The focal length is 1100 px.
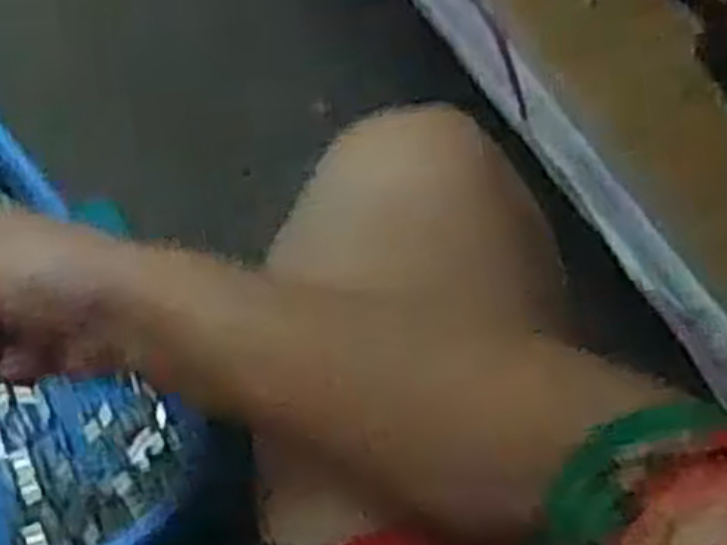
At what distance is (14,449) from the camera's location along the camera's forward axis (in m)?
0.624

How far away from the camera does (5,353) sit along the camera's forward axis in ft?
1.553

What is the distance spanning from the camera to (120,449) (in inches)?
24.62

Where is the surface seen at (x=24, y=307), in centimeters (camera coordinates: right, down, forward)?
(-14.3, 1.5, 45.8)

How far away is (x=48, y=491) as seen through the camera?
0.619m

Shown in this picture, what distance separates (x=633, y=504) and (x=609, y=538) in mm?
14

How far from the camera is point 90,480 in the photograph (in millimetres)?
621

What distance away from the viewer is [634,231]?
0.561m

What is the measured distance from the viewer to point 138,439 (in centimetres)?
62.7

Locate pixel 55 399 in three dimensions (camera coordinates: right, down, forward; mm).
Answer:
(-179, 74, 633)

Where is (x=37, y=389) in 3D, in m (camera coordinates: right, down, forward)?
(-0.190, 0.068, 0.633)

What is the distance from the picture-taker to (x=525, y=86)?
1.943 feet

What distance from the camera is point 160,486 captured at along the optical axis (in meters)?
0.619
